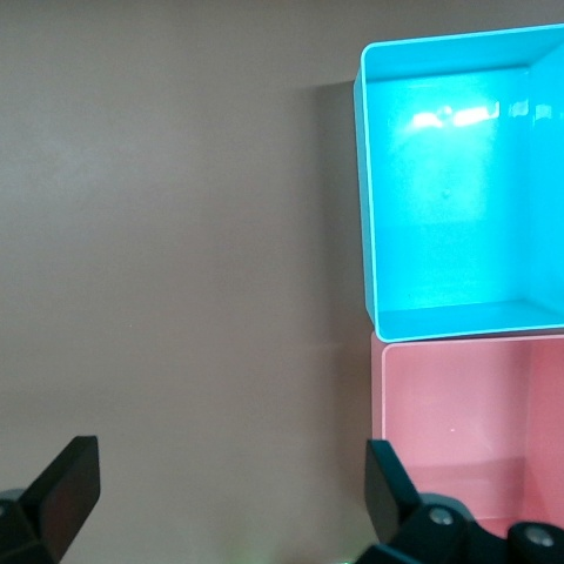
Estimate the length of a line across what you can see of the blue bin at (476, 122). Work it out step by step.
True span ≈ 32.3 cm
Edge pixels: (473, 33), (490, 331)
Apparent span = √((490 − 473)² + (331 − 33)²) = 298 px
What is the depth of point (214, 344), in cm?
62.5
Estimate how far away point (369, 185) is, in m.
0.49
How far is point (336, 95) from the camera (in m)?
0.57
